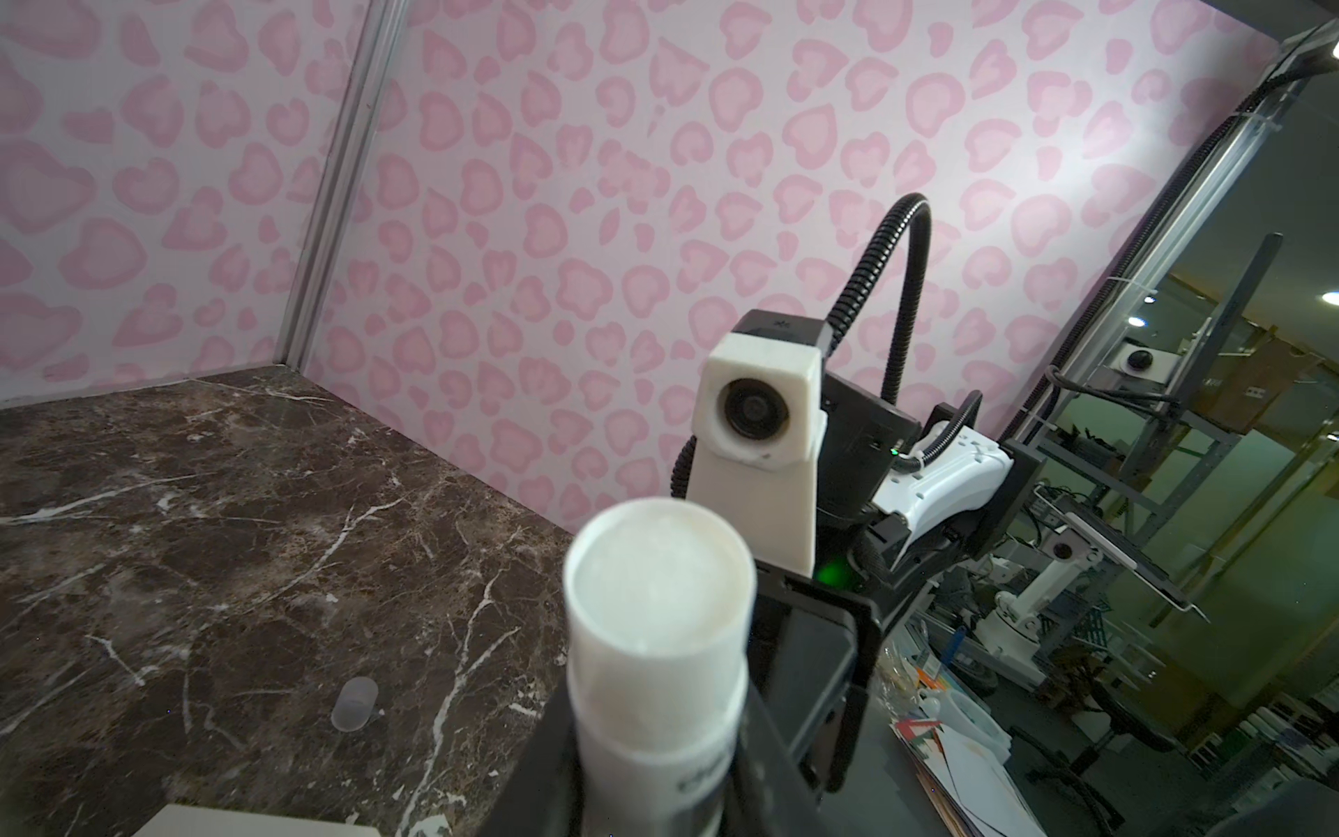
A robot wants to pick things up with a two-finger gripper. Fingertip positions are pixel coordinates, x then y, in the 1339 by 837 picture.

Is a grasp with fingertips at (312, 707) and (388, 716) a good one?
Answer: Yes

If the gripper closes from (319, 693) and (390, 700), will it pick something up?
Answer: Yes

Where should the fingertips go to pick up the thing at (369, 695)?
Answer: [[341, 741], [361, 673]]

